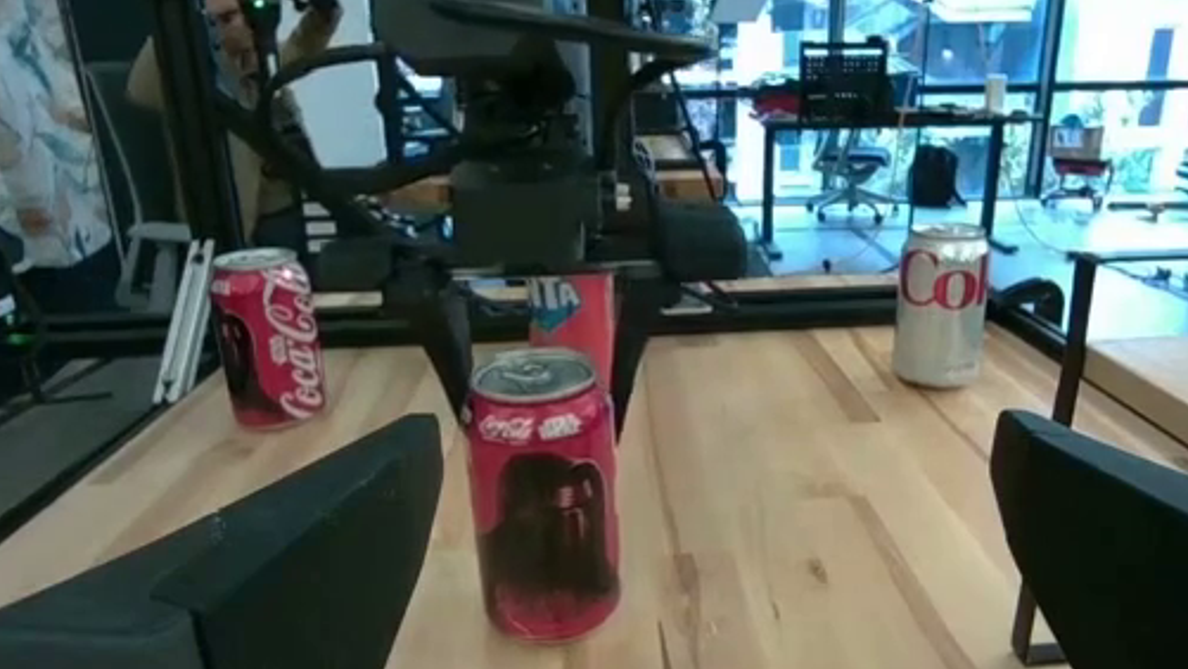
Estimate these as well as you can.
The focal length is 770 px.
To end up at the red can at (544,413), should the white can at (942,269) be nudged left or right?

Left

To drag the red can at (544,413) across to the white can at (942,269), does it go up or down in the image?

Up

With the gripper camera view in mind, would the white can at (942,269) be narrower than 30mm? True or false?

False

